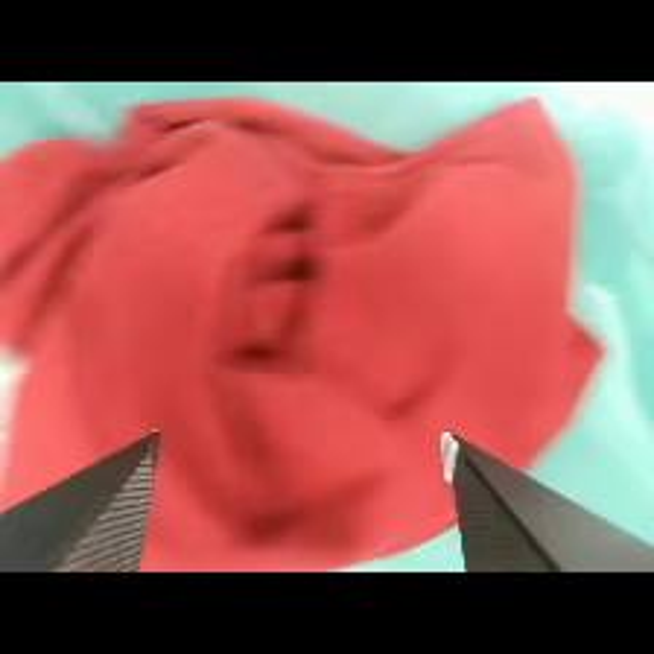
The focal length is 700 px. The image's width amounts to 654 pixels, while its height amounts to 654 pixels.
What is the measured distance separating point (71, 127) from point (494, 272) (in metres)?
0.201

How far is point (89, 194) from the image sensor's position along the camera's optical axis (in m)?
0.316

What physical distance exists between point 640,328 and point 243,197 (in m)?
0.198

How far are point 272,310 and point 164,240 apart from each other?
56 mm

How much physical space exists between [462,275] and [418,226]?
0.029 meters

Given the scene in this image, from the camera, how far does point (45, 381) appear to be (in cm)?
31.1

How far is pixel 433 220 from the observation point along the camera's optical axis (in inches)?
12.14

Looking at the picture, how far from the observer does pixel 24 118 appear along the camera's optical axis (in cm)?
31.4

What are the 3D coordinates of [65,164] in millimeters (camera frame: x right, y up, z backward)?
(-107, 78, -313)

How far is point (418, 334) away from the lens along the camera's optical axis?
311mm

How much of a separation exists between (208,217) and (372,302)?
8.1 cm

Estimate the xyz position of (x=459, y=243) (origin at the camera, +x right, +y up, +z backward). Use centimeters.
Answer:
(6.8, 4.2, -30.8)

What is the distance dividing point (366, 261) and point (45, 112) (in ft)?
0.521

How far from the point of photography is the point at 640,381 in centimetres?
34.0

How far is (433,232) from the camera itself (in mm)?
308

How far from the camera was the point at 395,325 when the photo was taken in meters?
0.310

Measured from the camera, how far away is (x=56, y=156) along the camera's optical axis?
31.2cm

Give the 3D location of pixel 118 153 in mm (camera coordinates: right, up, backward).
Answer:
(-84, 84, -317)
